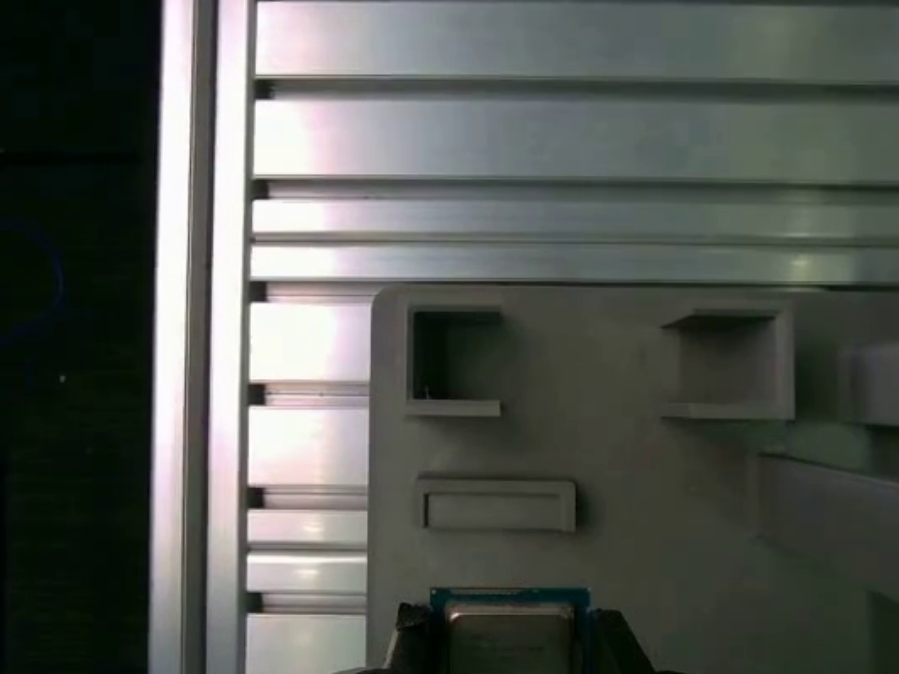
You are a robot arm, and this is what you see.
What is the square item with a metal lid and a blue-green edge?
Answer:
It is a computer processor (CPU).
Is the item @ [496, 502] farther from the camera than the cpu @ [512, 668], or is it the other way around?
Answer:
The item @ [496, 502]
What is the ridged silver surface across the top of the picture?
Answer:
A slotted metal worktop
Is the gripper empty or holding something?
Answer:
The gripper is holding something between its fingers.
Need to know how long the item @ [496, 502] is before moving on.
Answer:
Around 5.5 centimetres
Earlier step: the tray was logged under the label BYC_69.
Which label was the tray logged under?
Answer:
The tray was logged under the label BYC_69.
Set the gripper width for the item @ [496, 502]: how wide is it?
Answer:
Around 1.9 centimetres
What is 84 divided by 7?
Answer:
84 divided by 7 is 12.
